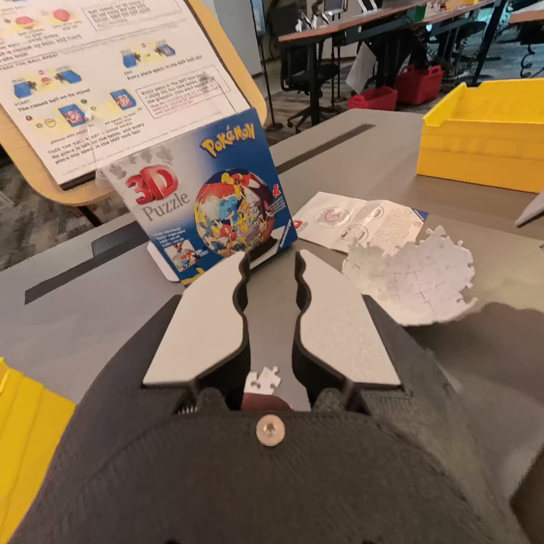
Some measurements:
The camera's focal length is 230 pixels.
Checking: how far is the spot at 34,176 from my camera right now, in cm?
Estimated at 27 cm.
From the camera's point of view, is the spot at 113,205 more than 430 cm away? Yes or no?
no
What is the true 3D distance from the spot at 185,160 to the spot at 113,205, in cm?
Roughly 264 cm in a straight line.
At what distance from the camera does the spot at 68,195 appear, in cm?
It's 28 cm away.
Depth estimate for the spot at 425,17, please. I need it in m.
It's 2.39 m away.
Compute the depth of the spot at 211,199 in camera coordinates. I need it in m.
Its depth is about 0.29 m.
